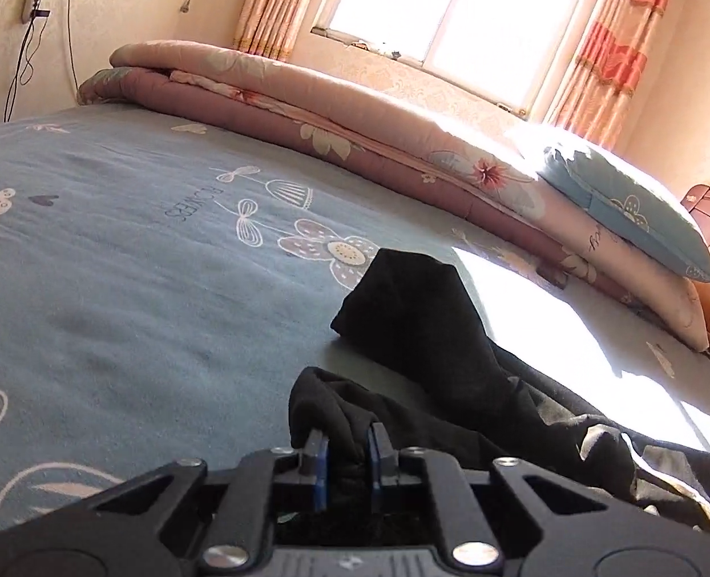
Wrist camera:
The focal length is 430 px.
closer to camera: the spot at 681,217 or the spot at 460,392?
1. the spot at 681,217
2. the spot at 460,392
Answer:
2
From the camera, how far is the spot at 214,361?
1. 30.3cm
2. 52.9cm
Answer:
1
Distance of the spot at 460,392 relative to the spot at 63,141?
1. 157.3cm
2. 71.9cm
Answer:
2
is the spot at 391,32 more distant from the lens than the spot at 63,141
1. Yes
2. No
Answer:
1
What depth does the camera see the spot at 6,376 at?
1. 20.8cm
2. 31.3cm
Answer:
1
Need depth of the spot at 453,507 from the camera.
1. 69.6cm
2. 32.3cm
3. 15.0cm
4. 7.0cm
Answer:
4
